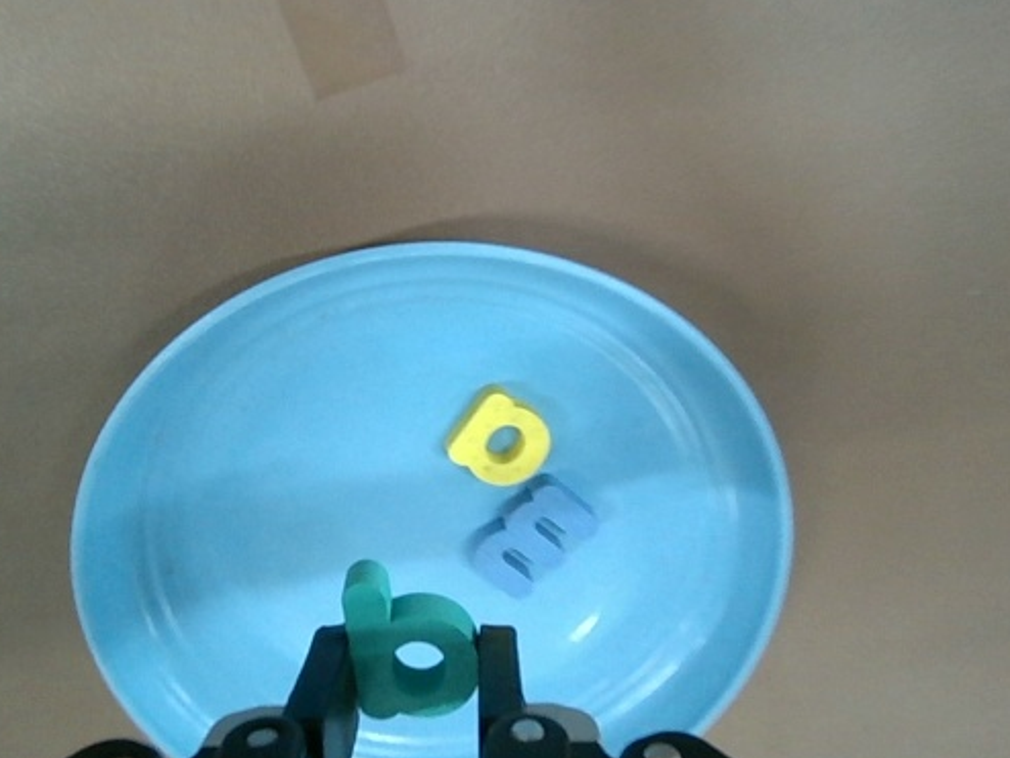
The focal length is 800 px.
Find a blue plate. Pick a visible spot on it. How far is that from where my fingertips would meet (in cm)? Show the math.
Where the fingertips would meet: at (416, 671), depth ≈ 16.4 cm
Blue plate: at (270, 456), depth ≈ 22.2 cm
Ahead = object depth - fingertip depth = 22.2 - 16.4 = 5.8 cm
Right of the fingertips ≈ -4.5 cm
Down from the fingertips ≈ -3.9 cm
Total distance = √(ahead² + right² + down²) = √(5.8² + (-4.5)² + (-3.9)²) = 8.3 cm
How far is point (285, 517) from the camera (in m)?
0.230
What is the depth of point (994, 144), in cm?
21.0
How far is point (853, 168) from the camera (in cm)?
21.0
